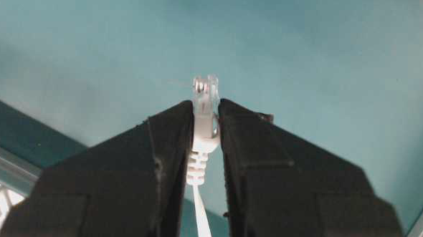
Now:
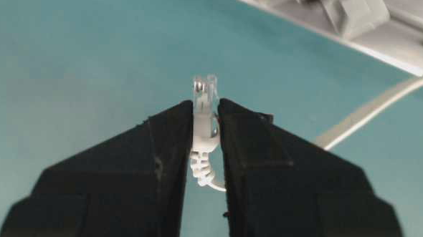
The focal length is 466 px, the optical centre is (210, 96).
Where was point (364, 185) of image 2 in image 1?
on the gripper
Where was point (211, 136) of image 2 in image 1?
moved
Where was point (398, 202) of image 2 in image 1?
out of view
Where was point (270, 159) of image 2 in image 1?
on the gripper
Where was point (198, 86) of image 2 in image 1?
moved
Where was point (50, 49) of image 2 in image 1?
out of view
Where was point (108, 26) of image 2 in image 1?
out of view
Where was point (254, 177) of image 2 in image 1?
on the gripper
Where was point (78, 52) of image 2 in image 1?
out of view
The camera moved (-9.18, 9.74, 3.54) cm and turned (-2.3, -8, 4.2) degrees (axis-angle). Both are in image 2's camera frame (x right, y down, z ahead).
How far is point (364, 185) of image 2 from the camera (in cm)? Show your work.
In image 1: it moves with the camera, so can't triangulate
Depth by eye ≈ 8.3 cm
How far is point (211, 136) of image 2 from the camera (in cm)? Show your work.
In image 1: it moved, so can't triangulate
Depth by eye ≈ 15.9 cm
